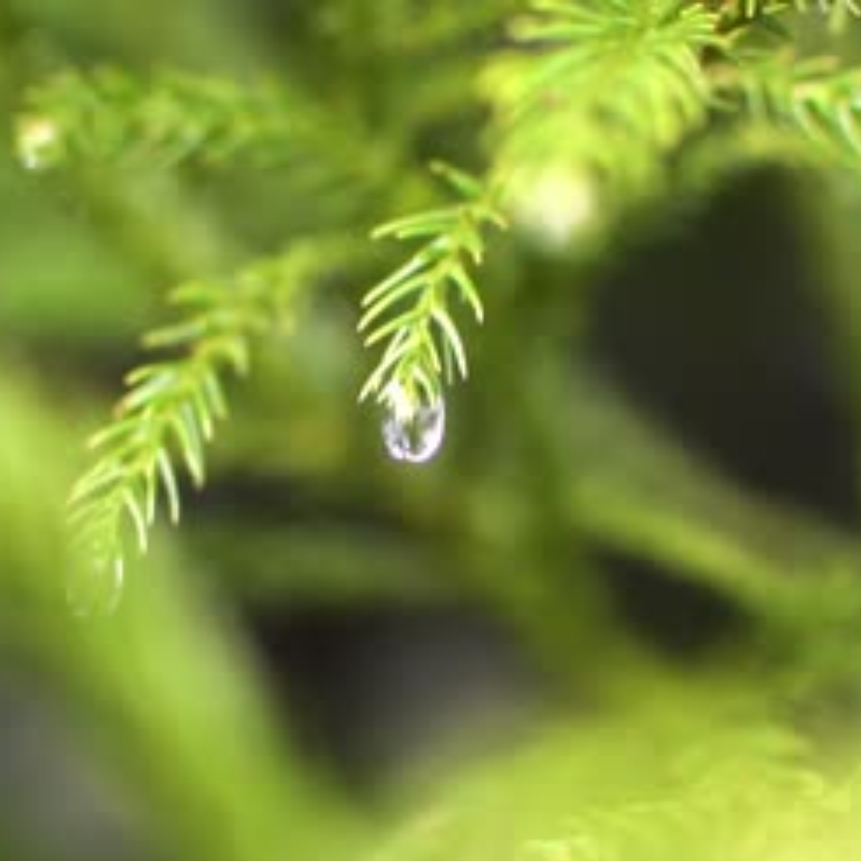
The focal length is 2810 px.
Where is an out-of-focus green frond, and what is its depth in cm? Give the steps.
Position in the image: (187, 124)
Edge pixels: (22, 113), (376, 148)
Size in pixels = √((376 - 22)² + (148 - 113)²) = 356 px
Physical size ≈ 2.8 cm
Depth = focal length · physical size / size in pixels = 2810 · 2.8 / 356 = 22.1 cm
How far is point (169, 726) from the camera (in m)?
0.29
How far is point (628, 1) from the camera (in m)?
0.19
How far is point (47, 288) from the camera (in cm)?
33.0
